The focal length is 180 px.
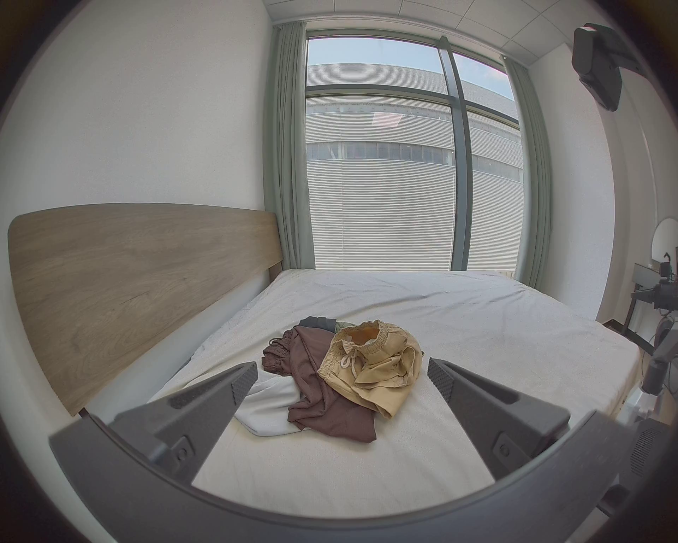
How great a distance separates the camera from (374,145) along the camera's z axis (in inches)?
53.90

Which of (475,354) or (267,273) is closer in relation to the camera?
(475,354)

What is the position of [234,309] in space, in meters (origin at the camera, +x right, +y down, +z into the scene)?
(-0.531, 0.194, 0.851)

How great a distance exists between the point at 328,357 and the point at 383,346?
0.465ft

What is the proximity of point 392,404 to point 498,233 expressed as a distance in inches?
75.62

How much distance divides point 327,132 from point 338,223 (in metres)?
0.819

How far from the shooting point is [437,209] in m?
1.496

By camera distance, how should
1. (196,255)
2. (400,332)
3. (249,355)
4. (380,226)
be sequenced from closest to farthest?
(400,332) → (249,355) → (196,255) → (380,226)

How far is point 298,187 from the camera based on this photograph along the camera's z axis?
1.296 metres

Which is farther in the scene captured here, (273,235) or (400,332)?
(273,235)

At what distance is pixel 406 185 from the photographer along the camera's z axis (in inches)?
57.12

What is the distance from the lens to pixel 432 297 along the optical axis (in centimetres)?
92.9

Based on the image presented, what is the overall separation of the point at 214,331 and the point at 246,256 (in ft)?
1.415

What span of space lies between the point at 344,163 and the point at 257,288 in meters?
1.216

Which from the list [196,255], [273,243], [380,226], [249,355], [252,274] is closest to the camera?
[249,355]

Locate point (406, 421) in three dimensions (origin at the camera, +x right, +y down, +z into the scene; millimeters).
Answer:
(146, 320, 307)

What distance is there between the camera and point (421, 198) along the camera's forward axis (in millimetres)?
1476

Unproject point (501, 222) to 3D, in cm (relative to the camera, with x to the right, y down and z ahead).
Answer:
(158.2, -47.8, 137.8)

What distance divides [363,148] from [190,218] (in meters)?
1.420

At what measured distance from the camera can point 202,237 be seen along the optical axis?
604 millimetres

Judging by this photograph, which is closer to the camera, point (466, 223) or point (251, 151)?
point (251, 151)

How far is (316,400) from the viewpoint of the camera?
1.083ft

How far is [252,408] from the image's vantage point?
0.302 m
